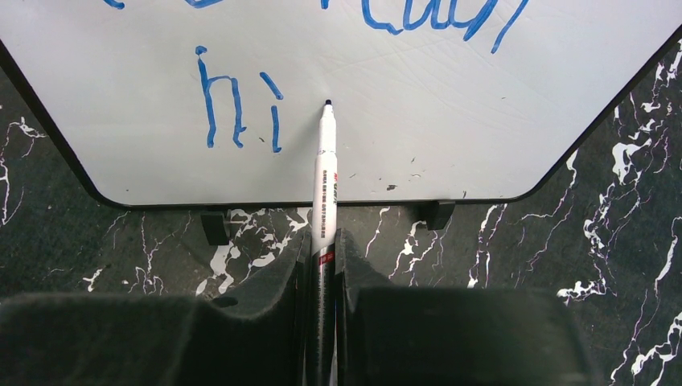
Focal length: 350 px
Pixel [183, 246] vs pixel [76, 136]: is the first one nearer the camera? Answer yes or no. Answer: no
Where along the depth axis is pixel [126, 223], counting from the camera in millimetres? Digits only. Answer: 235
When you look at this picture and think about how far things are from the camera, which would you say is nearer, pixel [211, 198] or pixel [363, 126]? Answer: pixel [363, 126]
